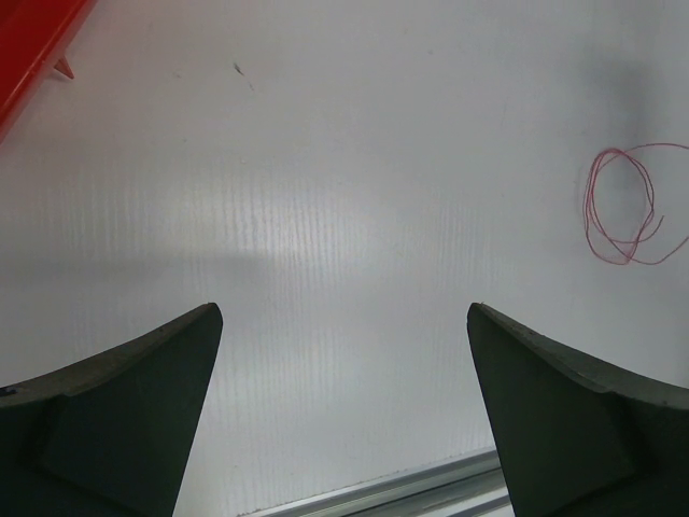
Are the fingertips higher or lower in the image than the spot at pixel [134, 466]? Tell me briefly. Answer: In the image, the fingertips appear higher than the spot at pixel [134, 466].
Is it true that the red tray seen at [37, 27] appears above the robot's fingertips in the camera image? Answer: Yes.
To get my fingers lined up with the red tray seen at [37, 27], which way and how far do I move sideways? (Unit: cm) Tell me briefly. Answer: Something like 10.0cm left.
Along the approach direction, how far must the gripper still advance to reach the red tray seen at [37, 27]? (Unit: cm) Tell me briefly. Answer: Looks like 6.6cm.
